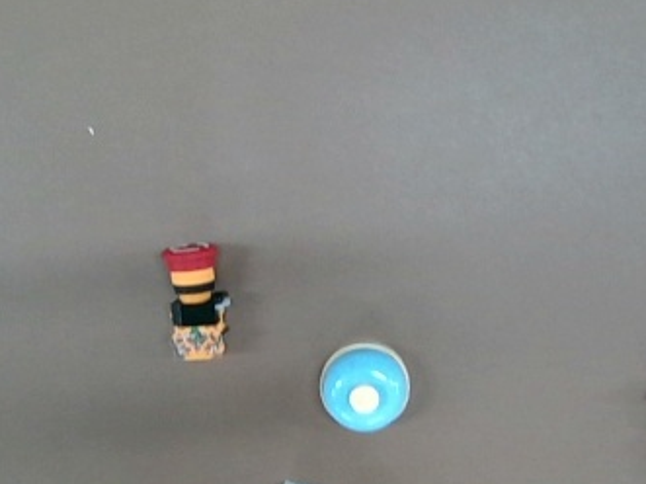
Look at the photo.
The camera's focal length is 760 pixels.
Q1. Depth reading at the glossy blue dome-shaped bell @ 363,381? Round it.
A1. around 20 inches

Q2. In this image, is the glossy blue dome-shaped bell @ 363,381 narrower than 1 inch?
A2. nope

